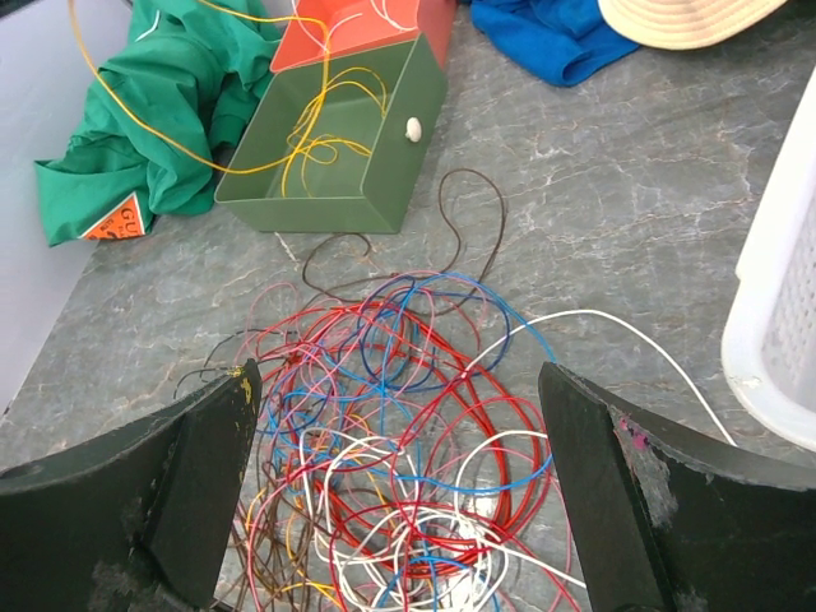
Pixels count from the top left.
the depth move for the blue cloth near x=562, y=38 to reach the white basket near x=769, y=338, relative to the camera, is closer
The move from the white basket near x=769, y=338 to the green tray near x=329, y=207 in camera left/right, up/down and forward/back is 22.0 cm to the left, 10.2 cm up and 23.4 cm forward.
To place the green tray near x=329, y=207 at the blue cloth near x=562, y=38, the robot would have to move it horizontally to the right in the image.
